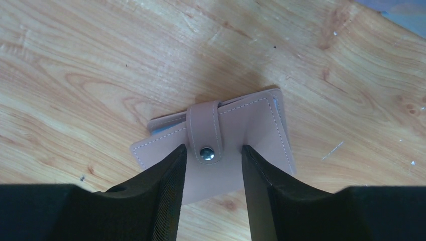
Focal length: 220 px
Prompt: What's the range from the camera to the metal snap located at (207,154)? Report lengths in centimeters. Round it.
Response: About 15 centimetres.

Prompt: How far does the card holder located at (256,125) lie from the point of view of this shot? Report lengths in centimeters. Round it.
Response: About 14 centimetres.

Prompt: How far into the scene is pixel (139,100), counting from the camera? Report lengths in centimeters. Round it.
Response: About 16 centimetres.

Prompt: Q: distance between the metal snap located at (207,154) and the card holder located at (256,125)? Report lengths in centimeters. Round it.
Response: About 4 centimetres.

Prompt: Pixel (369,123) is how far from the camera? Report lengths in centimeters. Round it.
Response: About 17 centimetres.

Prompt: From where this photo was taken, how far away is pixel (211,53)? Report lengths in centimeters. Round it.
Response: About 15 centimetres.

